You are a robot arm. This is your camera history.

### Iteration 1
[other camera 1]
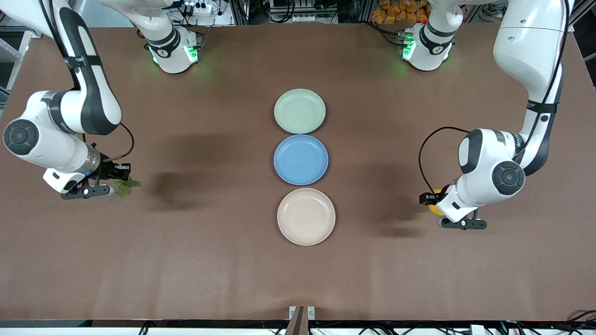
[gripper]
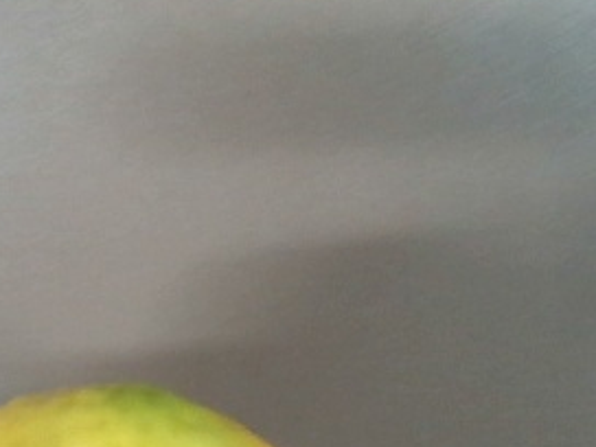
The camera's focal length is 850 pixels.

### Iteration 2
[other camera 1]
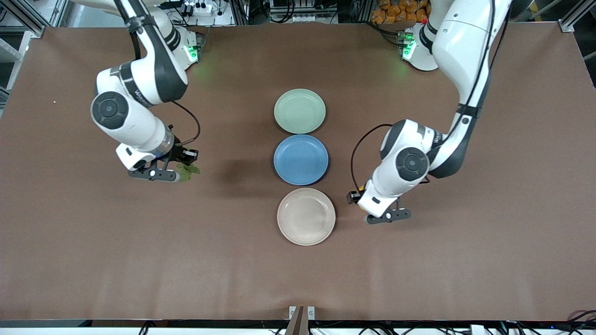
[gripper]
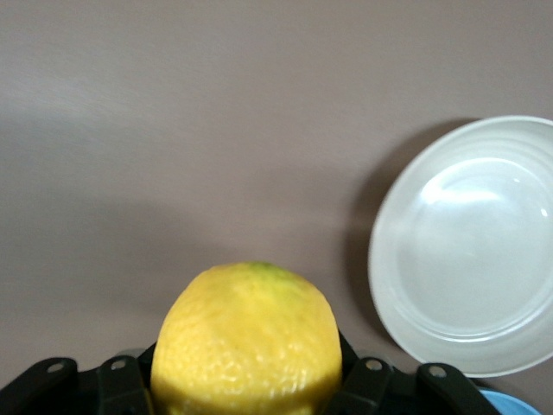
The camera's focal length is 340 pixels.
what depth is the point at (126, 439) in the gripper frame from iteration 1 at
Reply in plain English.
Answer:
The point at (126, 439) in the gripper frame from iteration 1 sits about 0.101 metres away.
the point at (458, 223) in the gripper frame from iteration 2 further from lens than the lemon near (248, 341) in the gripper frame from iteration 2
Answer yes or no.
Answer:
Yes.
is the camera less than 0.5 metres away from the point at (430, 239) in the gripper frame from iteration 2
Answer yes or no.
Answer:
Yes.
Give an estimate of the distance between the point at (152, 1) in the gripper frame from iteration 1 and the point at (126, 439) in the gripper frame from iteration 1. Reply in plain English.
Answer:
Best guess: 0.144 metres.
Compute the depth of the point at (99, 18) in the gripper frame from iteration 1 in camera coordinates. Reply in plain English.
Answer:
Close to 0.216 metres.
